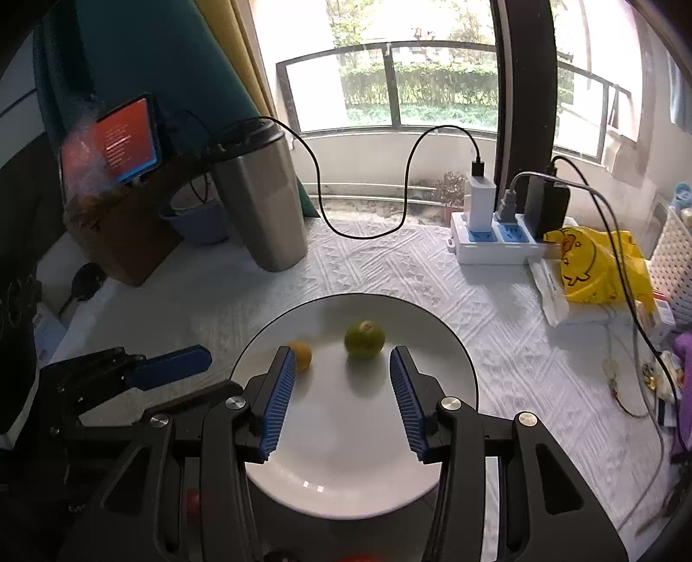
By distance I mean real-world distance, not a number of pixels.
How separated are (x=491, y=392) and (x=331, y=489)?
0.14 metres

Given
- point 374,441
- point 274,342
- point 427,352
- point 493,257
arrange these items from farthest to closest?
1. point 493,257
2. point 274,342
3. point 427,352
4. point 374,441

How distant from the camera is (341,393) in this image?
0.623 feet

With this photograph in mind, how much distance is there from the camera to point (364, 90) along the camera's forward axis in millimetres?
1436

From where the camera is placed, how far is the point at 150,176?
32.5cm

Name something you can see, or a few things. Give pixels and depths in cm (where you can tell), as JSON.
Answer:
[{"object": "white basket", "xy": [675, 263]}, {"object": "green fruit", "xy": [364, 338], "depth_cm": 19.5}, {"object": "yellow bag", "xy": [597, 272]}, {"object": "steel tumbler", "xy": [264, 199], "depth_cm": 24.9}, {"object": "small orange-brown fruit", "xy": [303, 354], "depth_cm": 20.5}, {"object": "white plate", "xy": [450, 341], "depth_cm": 18.3}]

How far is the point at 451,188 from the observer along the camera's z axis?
139.2 cm

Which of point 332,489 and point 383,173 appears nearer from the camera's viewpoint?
point 332,489

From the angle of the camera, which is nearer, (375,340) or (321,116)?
(375,340)

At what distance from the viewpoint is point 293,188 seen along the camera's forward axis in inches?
10.53

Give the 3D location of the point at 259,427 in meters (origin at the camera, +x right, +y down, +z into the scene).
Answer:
(-0.025, 0.044, 0.070)

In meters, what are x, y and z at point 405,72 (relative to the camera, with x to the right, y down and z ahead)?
(0.407, -1.340, 1.272)

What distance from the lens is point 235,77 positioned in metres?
0.22

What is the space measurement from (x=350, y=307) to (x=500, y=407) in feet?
0.50

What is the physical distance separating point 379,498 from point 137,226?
17.88 inches

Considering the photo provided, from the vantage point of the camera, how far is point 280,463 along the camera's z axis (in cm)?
15.1

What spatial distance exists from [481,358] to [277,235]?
0.777ft

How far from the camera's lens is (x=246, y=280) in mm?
314
